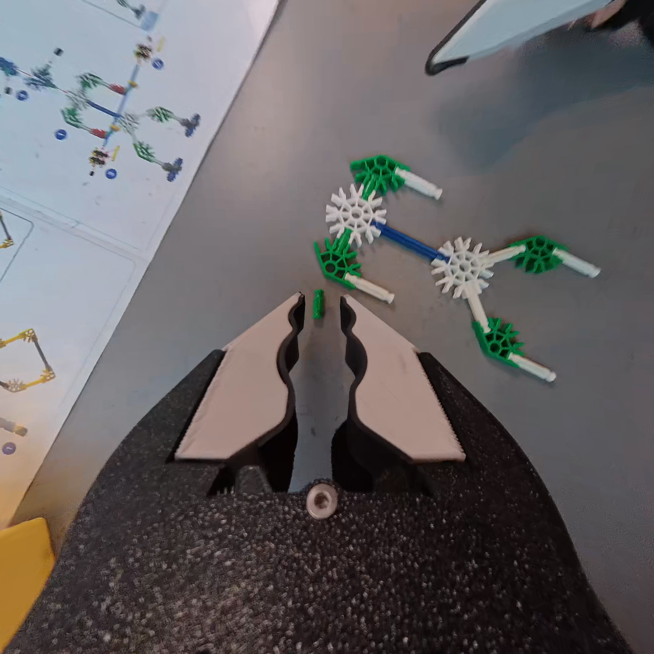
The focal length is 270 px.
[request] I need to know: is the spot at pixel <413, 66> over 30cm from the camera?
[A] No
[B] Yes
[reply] A
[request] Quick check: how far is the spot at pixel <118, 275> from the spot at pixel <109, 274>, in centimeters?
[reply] 0.5cm
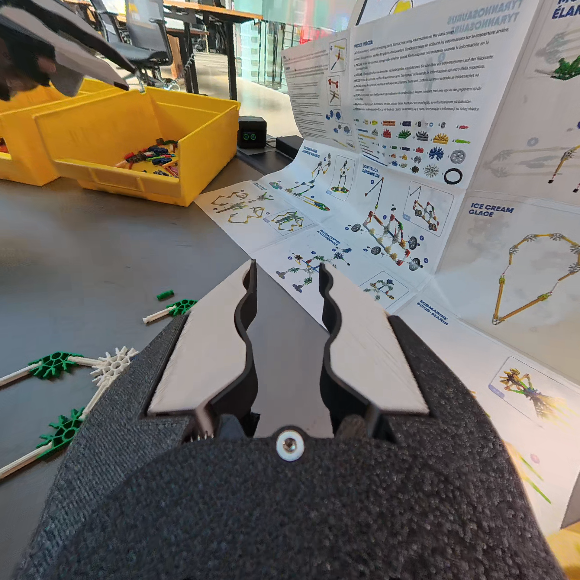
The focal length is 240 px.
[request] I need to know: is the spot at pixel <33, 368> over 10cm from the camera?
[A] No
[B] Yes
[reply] B
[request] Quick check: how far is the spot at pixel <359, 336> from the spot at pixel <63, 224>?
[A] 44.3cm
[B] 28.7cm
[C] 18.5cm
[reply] A
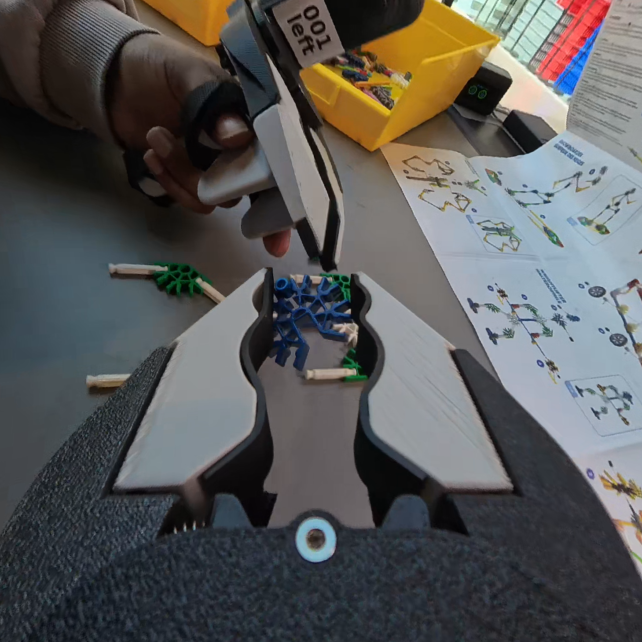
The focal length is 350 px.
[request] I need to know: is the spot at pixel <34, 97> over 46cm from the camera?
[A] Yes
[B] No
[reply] B
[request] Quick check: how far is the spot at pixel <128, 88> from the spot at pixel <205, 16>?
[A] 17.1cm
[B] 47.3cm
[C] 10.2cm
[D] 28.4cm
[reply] D
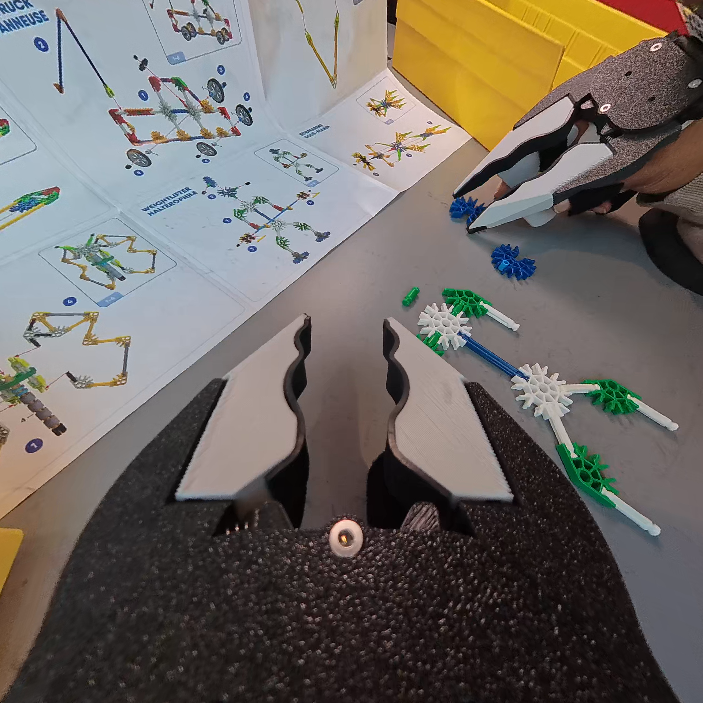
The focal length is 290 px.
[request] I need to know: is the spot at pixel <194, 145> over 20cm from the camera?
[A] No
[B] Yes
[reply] B
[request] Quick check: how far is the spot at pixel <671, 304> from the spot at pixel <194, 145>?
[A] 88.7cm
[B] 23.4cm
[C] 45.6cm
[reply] C
